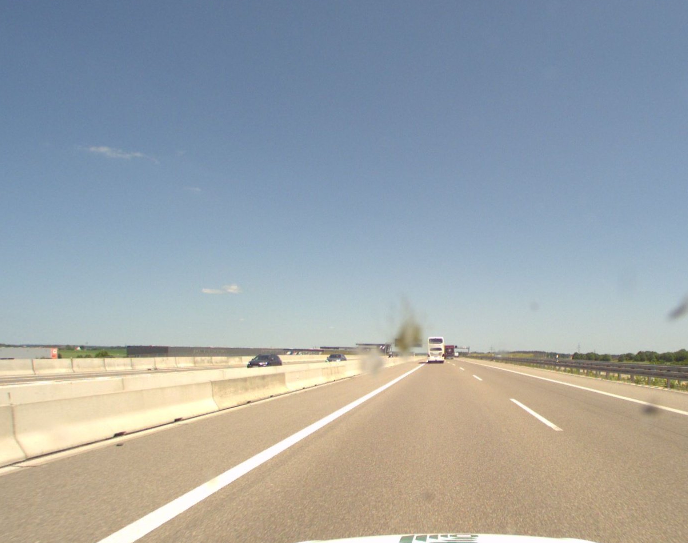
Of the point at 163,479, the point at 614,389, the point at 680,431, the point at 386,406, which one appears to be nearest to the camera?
the point at 163,479

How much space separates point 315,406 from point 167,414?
4.30m

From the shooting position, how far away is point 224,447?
26.7 ft

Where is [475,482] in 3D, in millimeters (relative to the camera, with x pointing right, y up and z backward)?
(1525, -2414, -5211)

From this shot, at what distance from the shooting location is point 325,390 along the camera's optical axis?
20269 mm

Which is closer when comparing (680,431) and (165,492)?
(165,492)

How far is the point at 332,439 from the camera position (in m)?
8.49

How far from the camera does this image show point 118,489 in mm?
5805

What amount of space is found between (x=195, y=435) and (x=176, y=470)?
2780mm

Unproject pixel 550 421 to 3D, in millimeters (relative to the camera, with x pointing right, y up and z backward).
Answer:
(4455, -3152, -9554)

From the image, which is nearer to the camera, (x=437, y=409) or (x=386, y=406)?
(x=437, y=409)

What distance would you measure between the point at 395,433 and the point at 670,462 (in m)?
4.69

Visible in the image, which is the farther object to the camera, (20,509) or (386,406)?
(386,406)

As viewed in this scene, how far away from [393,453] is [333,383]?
18.4 metres

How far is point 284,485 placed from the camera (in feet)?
18.4

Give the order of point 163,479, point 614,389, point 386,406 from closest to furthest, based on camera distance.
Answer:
1. point 163,479
2. point 386,406
3. point 614,389

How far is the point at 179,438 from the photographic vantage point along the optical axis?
30.1 ft

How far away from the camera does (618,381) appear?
2233cm

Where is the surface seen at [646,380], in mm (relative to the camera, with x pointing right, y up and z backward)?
(14460, -4987, -20597)

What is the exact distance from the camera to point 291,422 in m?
10.9

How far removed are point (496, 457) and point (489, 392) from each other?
1181 centimetres

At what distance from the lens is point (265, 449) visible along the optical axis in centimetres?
773

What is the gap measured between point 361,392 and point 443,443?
1150cm
